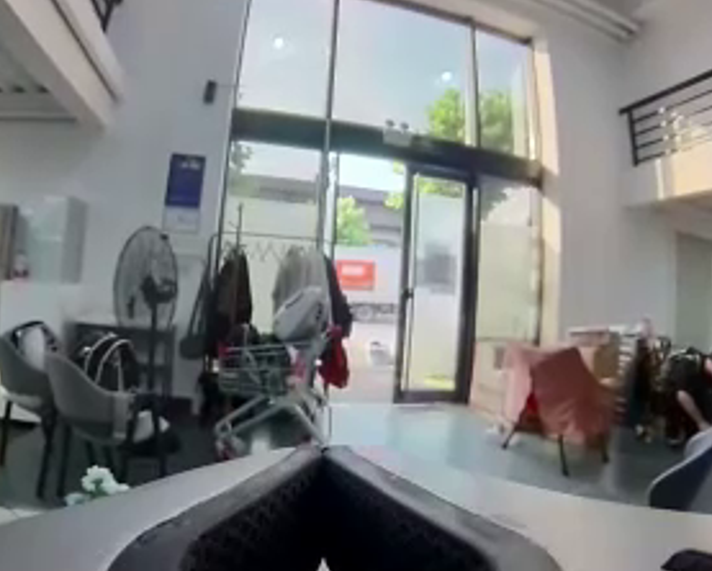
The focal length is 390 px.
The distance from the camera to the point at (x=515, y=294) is 13.6 ft.
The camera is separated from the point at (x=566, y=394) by 7.8 ft.
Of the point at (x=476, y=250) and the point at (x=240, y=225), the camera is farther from the point at (x=476, y=250).
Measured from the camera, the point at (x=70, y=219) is 8.0 ft away.
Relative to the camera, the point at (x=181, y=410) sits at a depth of 9.3 ft.
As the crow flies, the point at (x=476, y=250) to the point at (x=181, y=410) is 10.4 ft.
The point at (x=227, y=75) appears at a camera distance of 9.8 ft.
